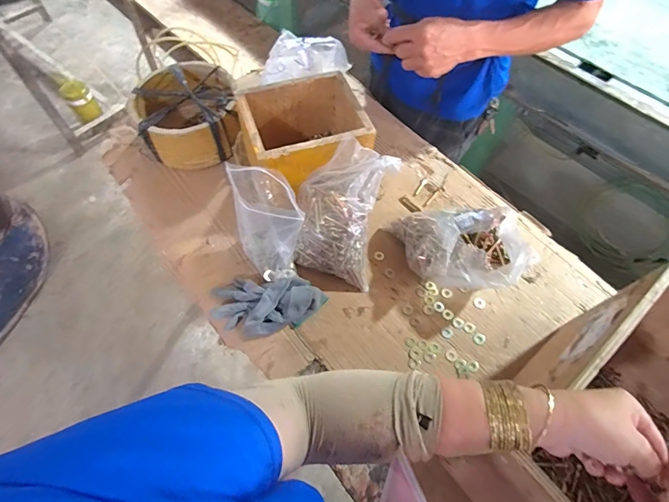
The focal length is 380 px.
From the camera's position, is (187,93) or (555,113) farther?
(555,113)

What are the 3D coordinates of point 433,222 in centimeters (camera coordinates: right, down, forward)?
(17.6, -5.1, 68.2)

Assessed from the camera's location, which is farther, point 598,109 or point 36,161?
point 36,161

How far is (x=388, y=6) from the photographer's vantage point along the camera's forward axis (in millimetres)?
872

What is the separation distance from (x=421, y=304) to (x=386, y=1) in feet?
2.257

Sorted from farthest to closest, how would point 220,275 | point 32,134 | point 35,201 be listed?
point 32,134
point 35,201
point 220,275

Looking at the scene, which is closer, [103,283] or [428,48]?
[428,48]

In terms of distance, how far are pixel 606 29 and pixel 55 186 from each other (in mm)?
2489

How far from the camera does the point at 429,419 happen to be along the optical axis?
322mm

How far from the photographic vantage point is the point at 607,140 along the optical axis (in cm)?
133.8

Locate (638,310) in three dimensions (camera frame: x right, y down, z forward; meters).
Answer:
(0.339, 0.066, 0.437)

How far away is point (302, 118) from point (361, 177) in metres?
0.219

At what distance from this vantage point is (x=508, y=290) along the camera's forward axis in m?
0.711

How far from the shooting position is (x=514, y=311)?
0.691 meters

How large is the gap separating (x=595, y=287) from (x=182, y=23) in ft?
8.310

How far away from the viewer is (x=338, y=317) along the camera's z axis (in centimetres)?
66.8

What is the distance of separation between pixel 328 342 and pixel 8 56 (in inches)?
70.82

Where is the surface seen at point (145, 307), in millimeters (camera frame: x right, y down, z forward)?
(-750, 222, 1499)

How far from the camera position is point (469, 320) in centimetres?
67.8

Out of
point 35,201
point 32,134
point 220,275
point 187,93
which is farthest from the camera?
point 32,134

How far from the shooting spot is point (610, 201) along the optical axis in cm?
177.4

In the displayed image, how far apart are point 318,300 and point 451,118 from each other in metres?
0.510

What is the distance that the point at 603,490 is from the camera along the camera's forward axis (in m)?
0.539
